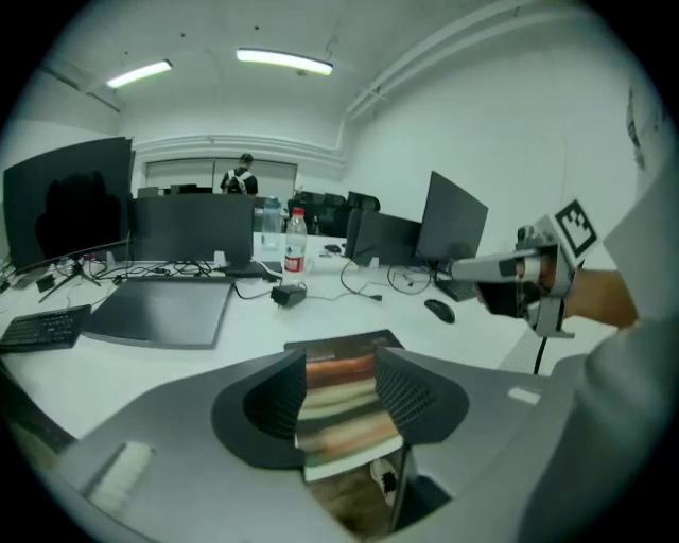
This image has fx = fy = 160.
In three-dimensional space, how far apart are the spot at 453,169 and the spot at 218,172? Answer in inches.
Roughly 154.3 inches.

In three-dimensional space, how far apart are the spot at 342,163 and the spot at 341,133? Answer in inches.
Roughly 29.0 inches.

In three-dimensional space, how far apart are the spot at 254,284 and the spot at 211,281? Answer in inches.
Roughly 4.7 inches.

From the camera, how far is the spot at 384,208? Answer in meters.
Roughly 2.065 meters.

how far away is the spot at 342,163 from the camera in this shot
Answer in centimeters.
Roughly 309.0 centimeters.

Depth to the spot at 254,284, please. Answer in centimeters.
Roughly 44.0 centimeters.

